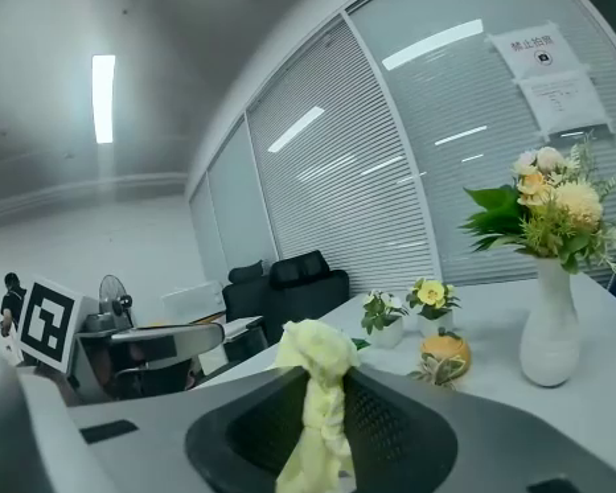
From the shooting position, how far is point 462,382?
240mm

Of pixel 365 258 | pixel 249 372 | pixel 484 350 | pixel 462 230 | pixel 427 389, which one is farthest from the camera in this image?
pixel 365 258

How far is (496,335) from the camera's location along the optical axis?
314mm

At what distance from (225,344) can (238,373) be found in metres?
0.578

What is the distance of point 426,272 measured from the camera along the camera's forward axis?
0.806 m

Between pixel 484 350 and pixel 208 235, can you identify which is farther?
pixel 208 235

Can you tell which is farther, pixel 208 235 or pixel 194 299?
pixel 208 235

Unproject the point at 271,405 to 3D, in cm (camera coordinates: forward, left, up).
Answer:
(6.8, 1.6, -6.5)

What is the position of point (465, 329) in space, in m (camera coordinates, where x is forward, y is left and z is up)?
(0.388, -0.398, -0.203)

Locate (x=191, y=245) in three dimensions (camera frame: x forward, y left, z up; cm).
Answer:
(315.6, 197.9, 5.2)

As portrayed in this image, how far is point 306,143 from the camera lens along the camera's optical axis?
120.6cm

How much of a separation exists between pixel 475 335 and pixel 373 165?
83.5cm

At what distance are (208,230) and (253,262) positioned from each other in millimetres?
1274

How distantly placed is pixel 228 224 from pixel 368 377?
2309 mm

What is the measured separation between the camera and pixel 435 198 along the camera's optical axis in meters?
0.746

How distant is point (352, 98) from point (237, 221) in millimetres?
1524

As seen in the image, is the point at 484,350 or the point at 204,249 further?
the point at 204,249

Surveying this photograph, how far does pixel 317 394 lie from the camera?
0.092 meters

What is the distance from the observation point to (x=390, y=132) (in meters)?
0.833

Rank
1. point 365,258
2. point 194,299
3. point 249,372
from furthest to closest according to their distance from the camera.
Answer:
point 194,299 > point 365,258 > point 249,372

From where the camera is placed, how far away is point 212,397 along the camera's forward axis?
5.8cm

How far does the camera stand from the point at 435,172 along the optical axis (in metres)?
0.728

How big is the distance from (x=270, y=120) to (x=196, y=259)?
2622 millimetres
